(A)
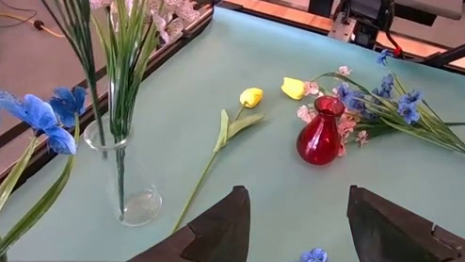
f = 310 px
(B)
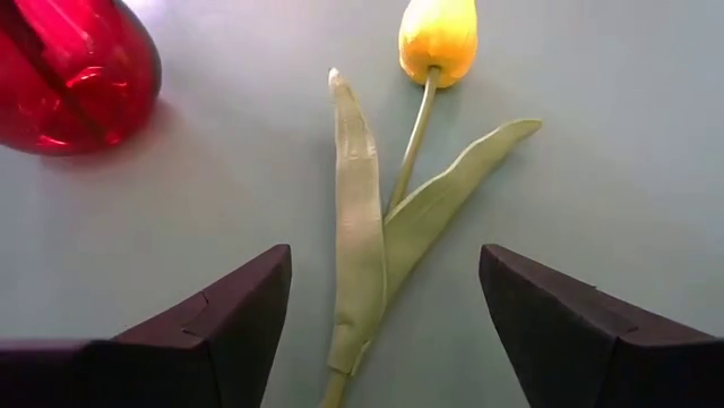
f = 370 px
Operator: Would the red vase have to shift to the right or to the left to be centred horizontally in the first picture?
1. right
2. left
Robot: 2
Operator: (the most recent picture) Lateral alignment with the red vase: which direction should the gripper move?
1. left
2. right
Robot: 1
